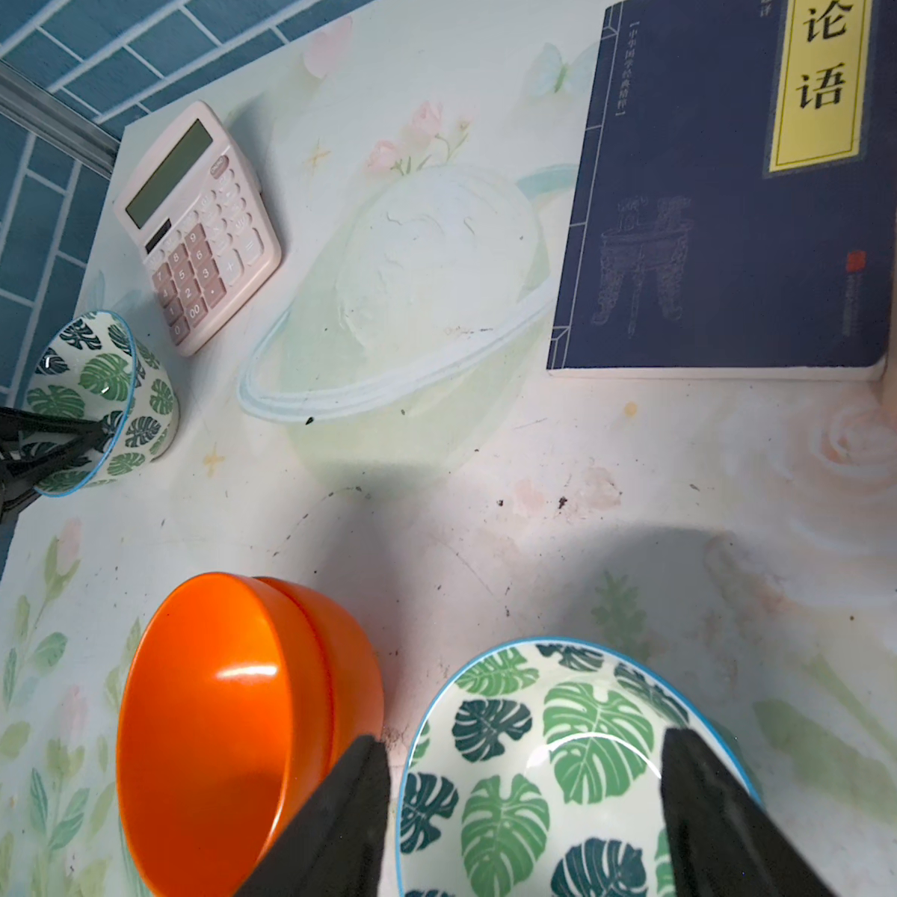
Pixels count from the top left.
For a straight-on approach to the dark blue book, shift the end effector 95 millimeters right and 98 millimeters up.
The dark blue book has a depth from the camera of 214 millimeters.
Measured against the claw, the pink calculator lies left.
